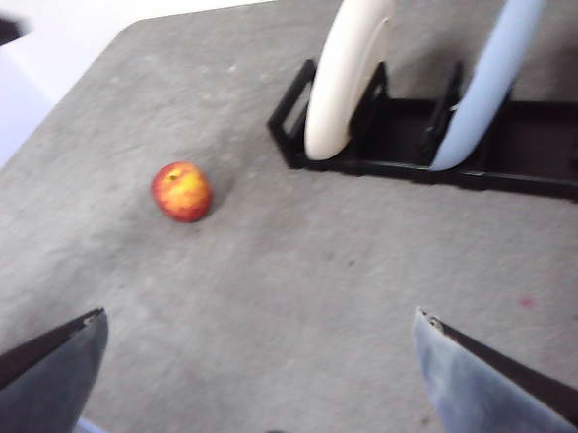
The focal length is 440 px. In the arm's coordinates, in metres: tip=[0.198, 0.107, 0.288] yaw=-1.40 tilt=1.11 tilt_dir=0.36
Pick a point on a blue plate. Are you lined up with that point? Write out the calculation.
Blue plate: pixel (484, 83)
Going straight down, the gripper lands: below the image
Error right in the image ~ 0.127 m
Error up in the image ~ 0.230 m
Image right, in the arm's axes = (cos(yaw), sin(yaw)) = (cos(-1.40), sin(-1.40)) = (0.170, -0.985)
Image up, in the arm's axes = (-sin(yaw), cos(yaw)) = (0.985, 0.170)
Move = error right * image right + error up * image up = 0.127 * (0.170, -0.985) + 0.230 * (0.985, 0.170) = (0.248, -0.086) m
New position = tip + move = (0.198, 0.107) + (0.248, -0.086) = (0.446, 0.021) m
Distance to move = sqrt(0.248**2 + (-0.086)**2) = 0.262 m
Lined up (within 0.02 m)? 0.262 >= 0.02, so no
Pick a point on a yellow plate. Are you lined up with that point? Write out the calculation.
Yellow plate: pixel (347, 80)
Going straight down, the gripper lands: below the image
Error right in the image ~ 0.031 m
Error up in the image ~ 0.306 m
Image right, in the arm's axes = (cos(yaw), sin(yaw)) = (cos(-1.40), sin(-1.40)) = (0.170, -0.985)
Image up, in the arm's axes = (-sin(yaw), cos(yaw)) = (0.985, 0.170)
Move = error right * image right + error up * image up = 0.031 * (0.170, -0.985) + 0.306 * (0.985, 0.170) = (0.307, 0.021) m
New position = tip + move = (0.198, 0.107) + (0.307, 0.021) = (0.505, 0.128) m
Distance to move = sqrt(0.307**2 + 0.021**2) = 0.308 m
Lined up (within 0.02 m)? 0.308 >= 0.02, so no
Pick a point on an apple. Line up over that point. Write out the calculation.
Apple: pixel (182, 192)
Going straight down, the gripper lands: below the image
Error right in the image ~ -0.192 m
Error up in the image ~ 0.322 m
Image right, in the arm's axes = (cos(yaw), sin(yaw)) = (cos(-1.40), sin(-1.40)) = (0.170, -0.985)
Image up, in the arm's axes = (-sin(yaw), cos(yaw)) = (0.985, 0.170)
Move = error right * image right + error up * image up = -0.192 * (0.170, -0.985) + 0.322 * (0.985, 0.170) = (0.285, 0.244) m
New position = tip + move = (0.198, 0.107) + (0.285, 0.244) = (0.483, 0.351) m
Distance to move = sqrt(0.285**2 + 0.244**2) = 0.375 m
Lined up before the move (within 0.02 m)? 0.375 >= 0.02, so no
